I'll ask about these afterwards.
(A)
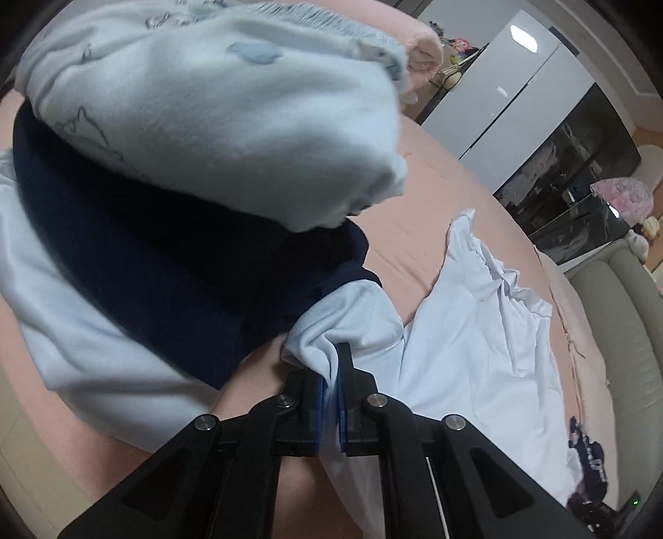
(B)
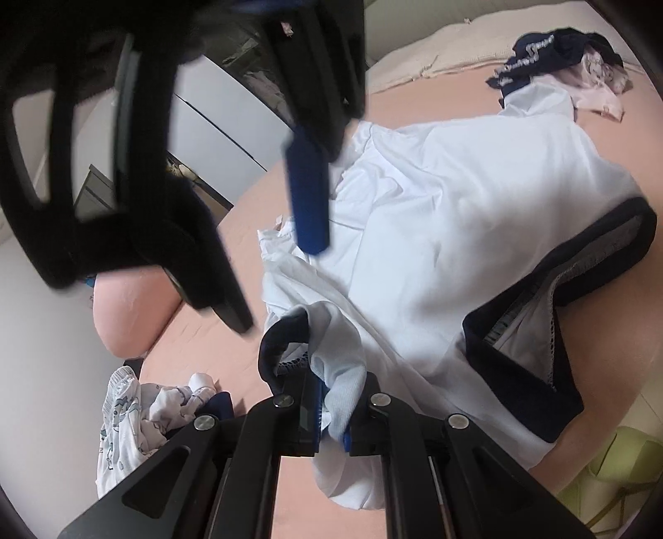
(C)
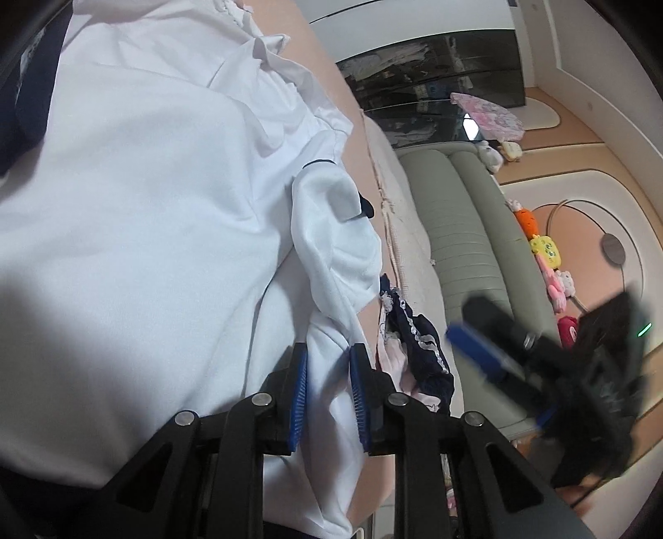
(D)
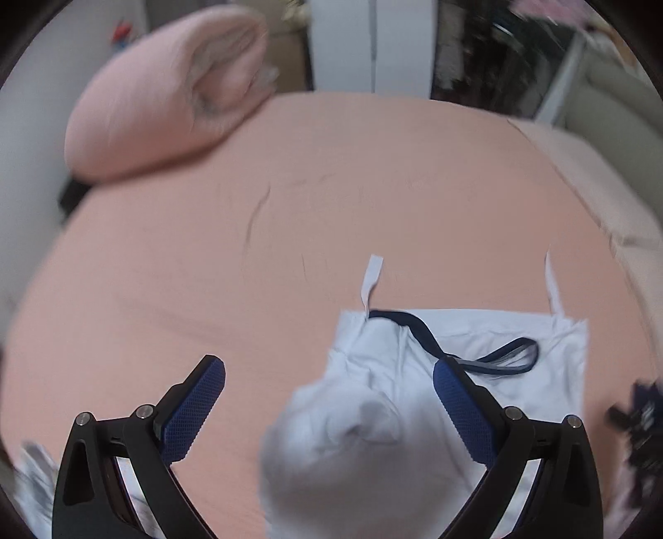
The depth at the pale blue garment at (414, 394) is 212 mm.
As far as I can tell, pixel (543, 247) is 319 mm from the camera.
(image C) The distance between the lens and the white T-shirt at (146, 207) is 74 mm.
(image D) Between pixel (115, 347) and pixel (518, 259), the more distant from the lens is pixel (518, 259).
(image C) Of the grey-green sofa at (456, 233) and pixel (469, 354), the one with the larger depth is the grey-green sofa at (456, 233).
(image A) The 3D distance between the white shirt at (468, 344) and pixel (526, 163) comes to 2119 mm.
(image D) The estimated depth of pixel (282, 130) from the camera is 602 mm.
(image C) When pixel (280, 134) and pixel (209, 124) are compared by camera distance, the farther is pixel (280, 134).
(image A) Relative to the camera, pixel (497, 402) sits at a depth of 177 mm.
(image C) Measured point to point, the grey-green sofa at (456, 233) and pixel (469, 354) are 1122 mm apart.
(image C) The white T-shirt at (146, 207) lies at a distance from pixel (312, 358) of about 97 mm.
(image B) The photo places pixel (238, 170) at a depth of 2008 mm.
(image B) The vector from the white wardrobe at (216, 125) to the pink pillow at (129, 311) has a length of 1798 mm.
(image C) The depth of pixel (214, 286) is 98 mm.
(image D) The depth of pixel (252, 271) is 315 mm.
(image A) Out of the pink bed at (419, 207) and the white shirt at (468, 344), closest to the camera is the white shirt.
